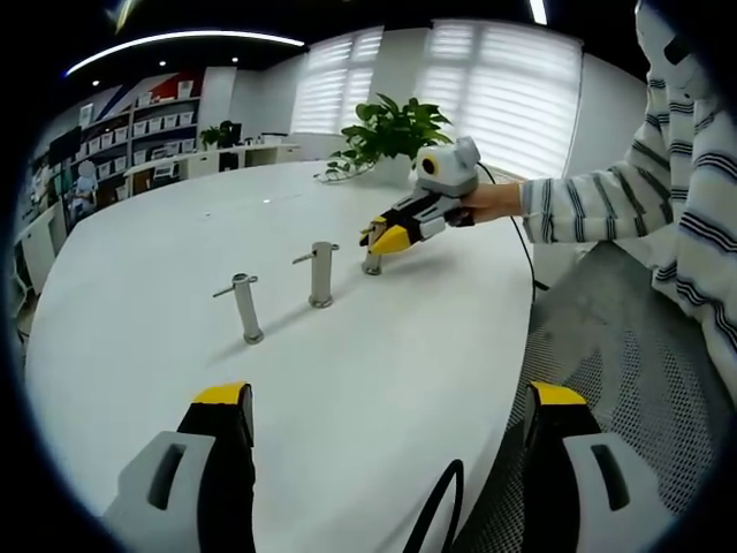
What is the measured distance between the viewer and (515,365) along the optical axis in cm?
21.7

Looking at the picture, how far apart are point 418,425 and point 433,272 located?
23.5cm

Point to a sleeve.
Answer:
[599, 202]

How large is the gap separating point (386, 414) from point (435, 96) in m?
2.877

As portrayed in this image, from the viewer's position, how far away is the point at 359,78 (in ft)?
8.058

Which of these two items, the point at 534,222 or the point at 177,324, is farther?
the point at 534,222

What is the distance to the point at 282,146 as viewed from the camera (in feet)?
8.621

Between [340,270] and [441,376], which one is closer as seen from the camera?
[441,376]

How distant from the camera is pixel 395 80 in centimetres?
218.5

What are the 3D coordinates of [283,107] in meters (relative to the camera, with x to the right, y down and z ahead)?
(-1.877, -3.207, 3.369)

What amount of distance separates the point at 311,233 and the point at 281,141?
385.8 cm

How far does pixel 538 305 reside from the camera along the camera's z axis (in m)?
0.318

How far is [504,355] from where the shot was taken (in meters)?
0.230

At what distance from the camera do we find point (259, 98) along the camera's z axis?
3623 millimetres

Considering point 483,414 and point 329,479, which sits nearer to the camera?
point 329,479

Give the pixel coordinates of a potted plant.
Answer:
(389, 129)

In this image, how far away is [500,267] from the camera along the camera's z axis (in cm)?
41.7

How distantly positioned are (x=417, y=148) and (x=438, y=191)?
59.2 centimetres

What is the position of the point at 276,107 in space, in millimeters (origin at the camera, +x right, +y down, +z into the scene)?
(-2085, -3337, 3460)
